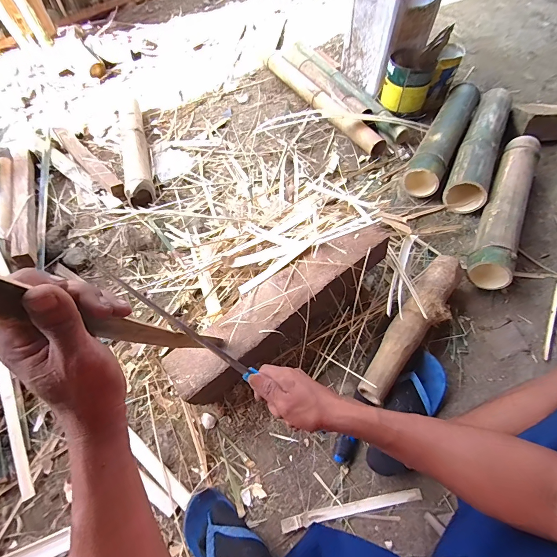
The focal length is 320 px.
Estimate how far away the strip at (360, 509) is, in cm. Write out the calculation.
Opposite edges: (281, 526), (421, 491)
True span ≈ 29.1 cm
Apparent span = √((421 − 281)² + (526 − 491)²) = 144 px
Depth = focal length × true span / apparent span = 320 × 29.1 / 144 = 64.7 cm
